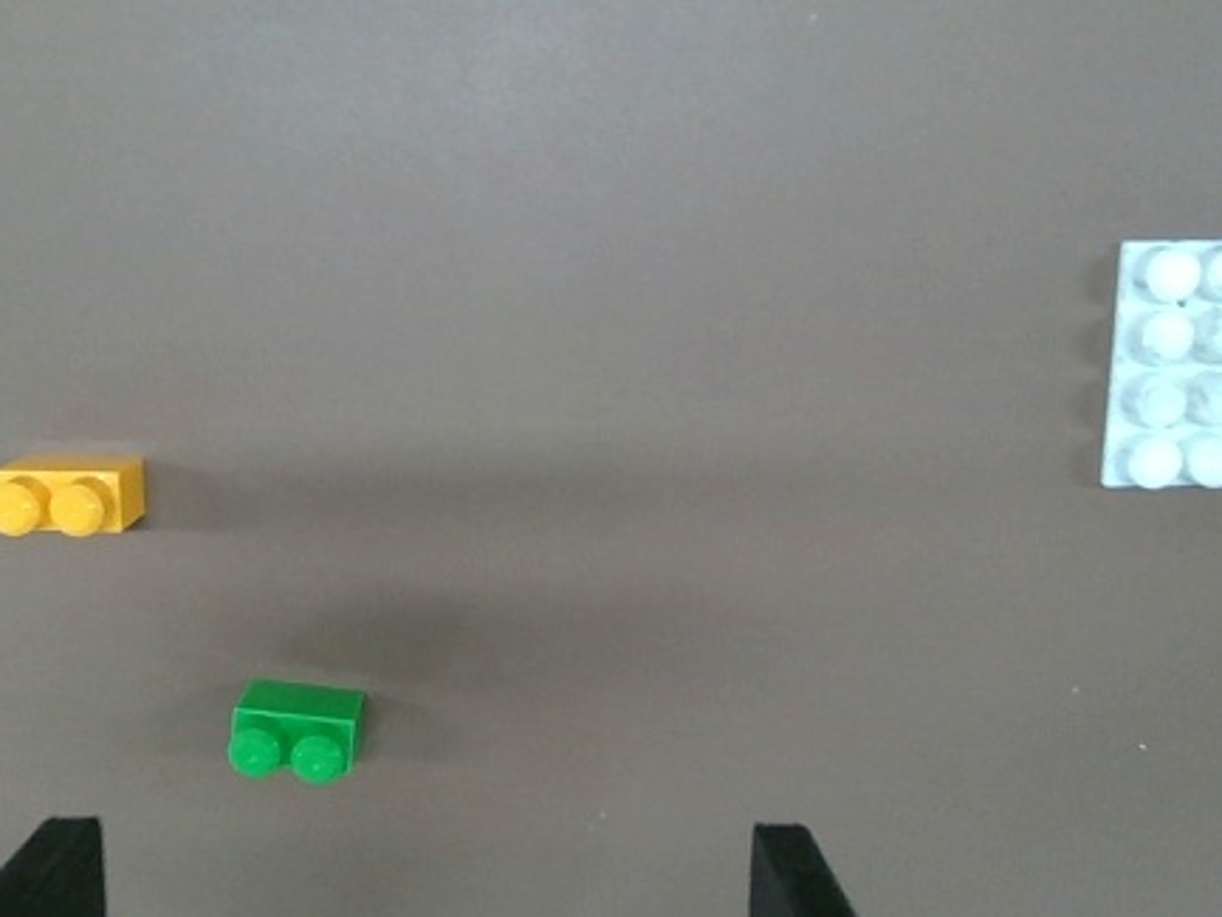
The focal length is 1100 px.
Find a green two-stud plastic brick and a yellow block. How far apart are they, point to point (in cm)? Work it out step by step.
Green two-stud plastic brick: pixel (303, 729), depth ≈ 55.7 cm
Yellow block: pixel (46, 492), depth ≈ 53.1 cm
Difference across the image ≈ 17.2 cm
Depth difference = 55.7 - 53.1 = 2.6 cm
Straight-line distance = √(difference across the image² + depth difference²) = √(17.2² + 2.6²) = 17.4 cm
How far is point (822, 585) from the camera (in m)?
0.585
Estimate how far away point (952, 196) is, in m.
0.548
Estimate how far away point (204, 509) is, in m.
0.576
